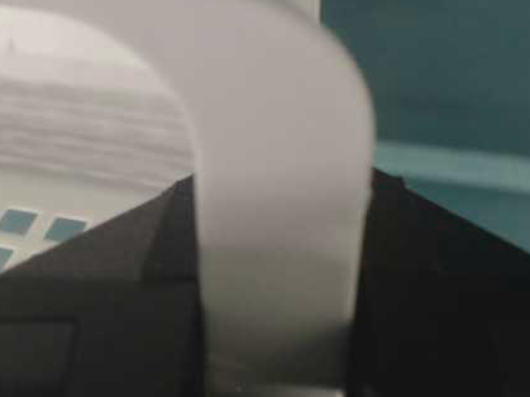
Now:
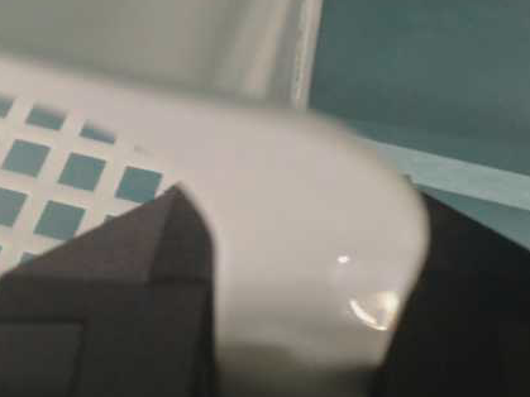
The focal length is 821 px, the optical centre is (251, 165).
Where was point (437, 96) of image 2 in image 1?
[434, 98]
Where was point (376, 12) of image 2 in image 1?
[371, 31]
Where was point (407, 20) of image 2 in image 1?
[399, 35]
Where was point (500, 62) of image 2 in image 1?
[481, 61]
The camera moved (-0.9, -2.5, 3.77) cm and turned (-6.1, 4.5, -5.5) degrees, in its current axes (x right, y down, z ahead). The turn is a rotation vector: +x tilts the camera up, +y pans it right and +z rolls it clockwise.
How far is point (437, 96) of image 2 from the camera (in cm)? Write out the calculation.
Match in image 1: (434, 98)
Lens distortion: small
With the camera's turn undone = (434, 98) rotated by (6.1, -4.5, 5.5) degrees = (379, 26)
Shift in y = 26 - 96 = -70 px
Pixels from centre = 26 - 165 = -139 px
Depth = (focal length × move down - pixels from centre × move ahead) / shift = (821 × (-2.5) - (-139) × 3.77) / (-70) = (-2052.5 - (-524.03)) / (-70) = -1528.47 / (-70) = 21.8 cm
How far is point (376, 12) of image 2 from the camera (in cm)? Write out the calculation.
Match in image 1: (371, 31)
Lens distortion: small
With the camera's turn undone = (371, 31) rotated by (6.1, -4.5, 5.5) degrees = (324, -50)
Shift in y = -50 - 12 = -62 px
Pixels from centre = -50 - 165 = -215 px
Depth = (focal length × move down - pixels from centre × move ahead) / shift = (821 × (-2.5) - (-215) × 3.77) / (-62) = (-2052.5 - (-810.55)) / (-62) = -1241.95 / (-62) = 20.0 cm
